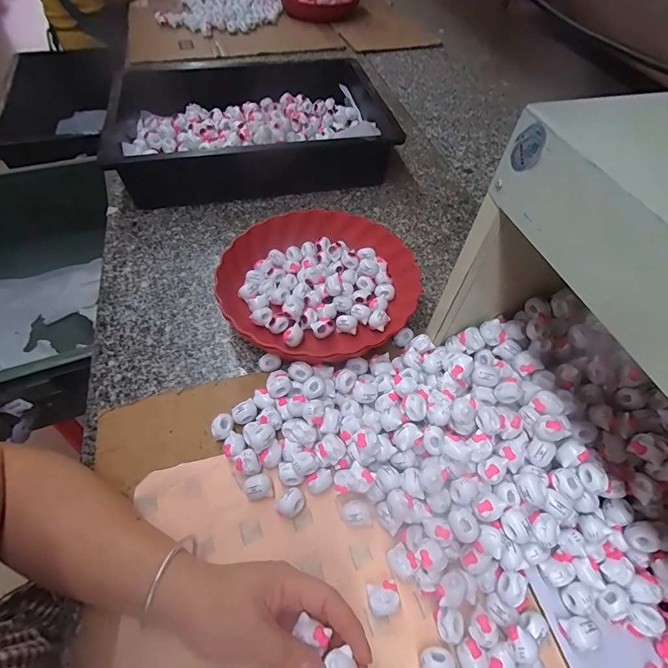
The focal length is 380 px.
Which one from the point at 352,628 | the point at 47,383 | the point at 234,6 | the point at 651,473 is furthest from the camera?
the point at 234,6

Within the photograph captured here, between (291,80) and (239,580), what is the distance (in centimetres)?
78.6

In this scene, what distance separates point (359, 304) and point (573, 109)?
283 millimetres

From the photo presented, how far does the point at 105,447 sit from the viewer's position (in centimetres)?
37.6

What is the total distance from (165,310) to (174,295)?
2.6 cm

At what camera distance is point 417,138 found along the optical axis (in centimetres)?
74.3

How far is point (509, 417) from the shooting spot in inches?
13.38

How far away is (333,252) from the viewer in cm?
50.8

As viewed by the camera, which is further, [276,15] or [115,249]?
[276,15]

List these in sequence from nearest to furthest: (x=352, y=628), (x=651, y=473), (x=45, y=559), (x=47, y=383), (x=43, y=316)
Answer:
(x=352, y=628), (x=45, y=559), (x=651, y=473), (x=47, y=383), (x=43, y=316)

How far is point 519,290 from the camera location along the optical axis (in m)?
0.388

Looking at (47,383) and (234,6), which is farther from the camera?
(234,6)

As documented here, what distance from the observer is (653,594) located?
11.91 inches

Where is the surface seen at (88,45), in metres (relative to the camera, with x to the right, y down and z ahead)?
(-0.730, -0.859, 1.124)

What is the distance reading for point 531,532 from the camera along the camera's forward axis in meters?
0.306

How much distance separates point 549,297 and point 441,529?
25.4cm

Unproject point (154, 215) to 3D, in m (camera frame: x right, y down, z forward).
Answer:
(-0.275, -0.182, 0.581)

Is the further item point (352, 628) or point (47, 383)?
point (47, 383)

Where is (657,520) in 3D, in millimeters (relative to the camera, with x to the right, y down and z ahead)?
(271, 156, 316)

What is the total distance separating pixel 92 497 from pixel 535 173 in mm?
402

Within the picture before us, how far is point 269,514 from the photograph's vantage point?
1.136ft

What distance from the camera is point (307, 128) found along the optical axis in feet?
2.078

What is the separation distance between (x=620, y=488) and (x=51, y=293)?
932 millimetres
